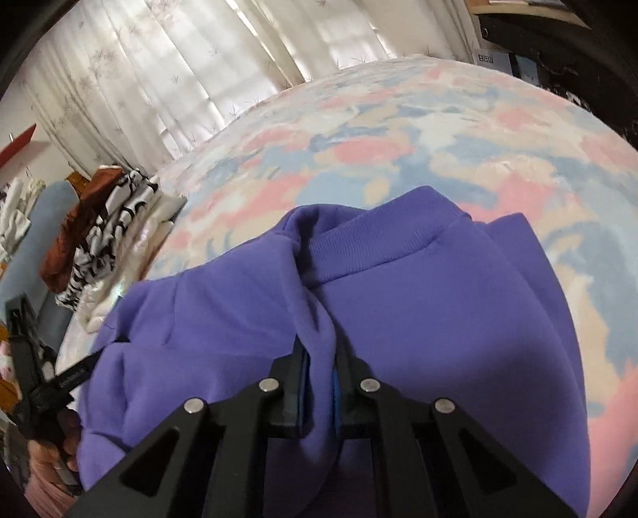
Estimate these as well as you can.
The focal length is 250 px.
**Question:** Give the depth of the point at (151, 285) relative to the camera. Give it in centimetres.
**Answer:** 21.8 cm

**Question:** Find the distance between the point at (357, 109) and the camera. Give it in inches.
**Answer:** 14.3 in

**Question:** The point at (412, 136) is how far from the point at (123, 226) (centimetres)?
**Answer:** 45.1 cm

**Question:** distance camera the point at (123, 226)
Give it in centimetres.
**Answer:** 30.1 cm

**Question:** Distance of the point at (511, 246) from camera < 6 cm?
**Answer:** No

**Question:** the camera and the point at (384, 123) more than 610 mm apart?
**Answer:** No

